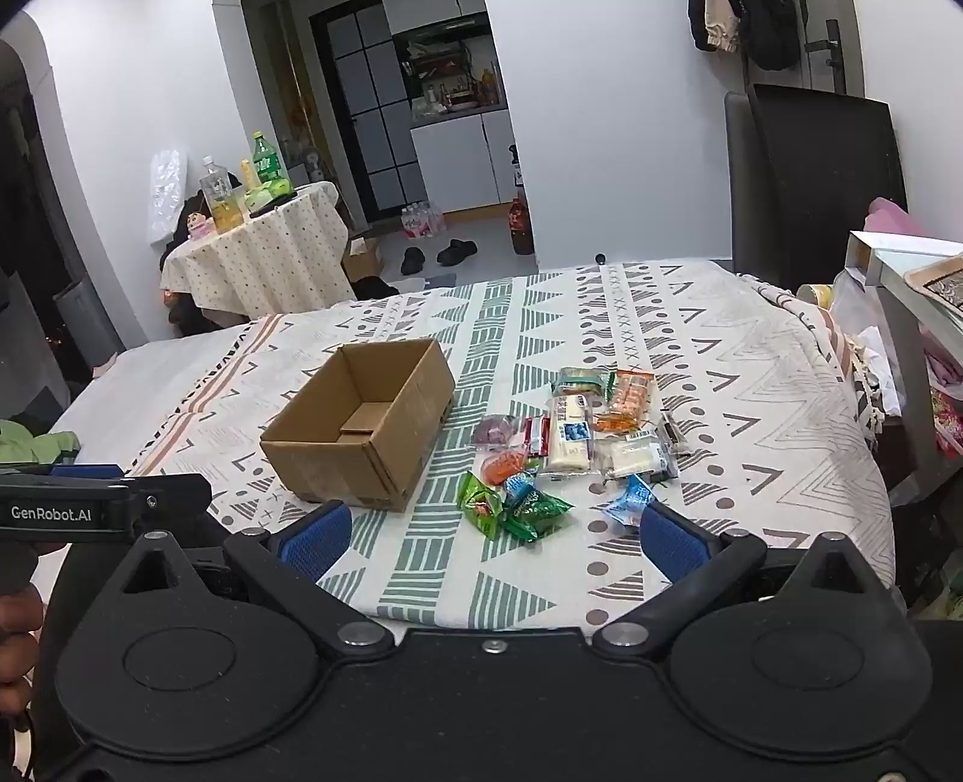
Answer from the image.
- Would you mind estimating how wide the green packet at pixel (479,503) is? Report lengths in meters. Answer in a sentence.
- A grasp on the green packet at pixel (479,503) requires a jaw opening of about 0.037 meters.
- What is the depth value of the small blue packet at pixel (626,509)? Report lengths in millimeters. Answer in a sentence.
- The small blue packet at pixel (626,509) lies at roughly 378 millimeters from the camera.
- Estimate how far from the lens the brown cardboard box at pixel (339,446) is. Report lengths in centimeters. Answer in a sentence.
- The distance between the lens and the brown cardboard box at pixel (339,446) is 40.2 centimeters.
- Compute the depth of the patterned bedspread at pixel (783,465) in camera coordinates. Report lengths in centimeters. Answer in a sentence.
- From where the picture was taken, the patterned bedspread at pixel (783,465) is about 38.0 centimeters away.
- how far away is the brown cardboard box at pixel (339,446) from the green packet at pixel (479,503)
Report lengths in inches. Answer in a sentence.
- In the real scene, the green packet at pixel (479,503) and the brown cardboard box at pixel (339,446) are separated by 5.7 inches, point to point.
